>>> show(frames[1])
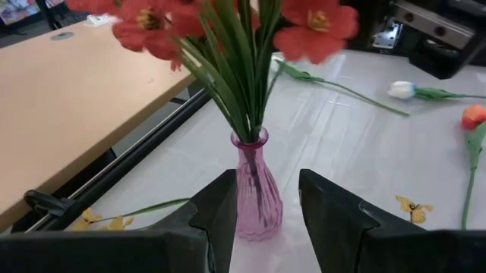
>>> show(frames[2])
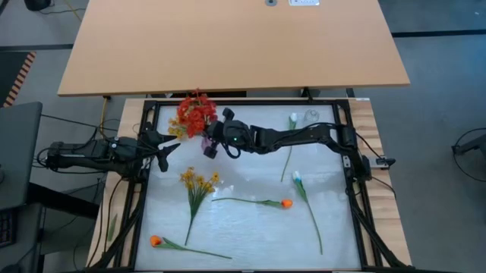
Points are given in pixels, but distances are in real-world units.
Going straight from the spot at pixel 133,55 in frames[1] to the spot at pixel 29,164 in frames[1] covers 0.425 meters.
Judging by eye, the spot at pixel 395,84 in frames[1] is 0.499 meters from the camera.
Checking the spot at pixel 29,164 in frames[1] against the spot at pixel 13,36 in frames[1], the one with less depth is the spot at pixel 29,164 in frames[1].
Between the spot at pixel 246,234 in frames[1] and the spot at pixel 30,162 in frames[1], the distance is 0.384 meters.
